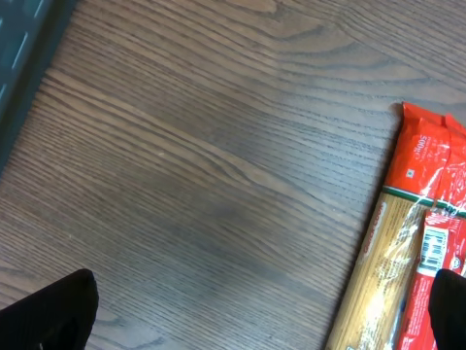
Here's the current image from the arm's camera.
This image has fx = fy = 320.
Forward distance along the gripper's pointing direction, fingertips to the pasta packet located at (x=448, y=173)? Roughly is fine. 12 cm
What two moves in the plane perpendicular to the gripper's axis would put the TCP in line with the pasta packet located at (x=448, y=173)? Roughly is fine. right 13 cm / down 2 cm
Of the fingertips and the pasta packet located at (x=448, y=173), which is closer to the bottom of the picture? the fingertips
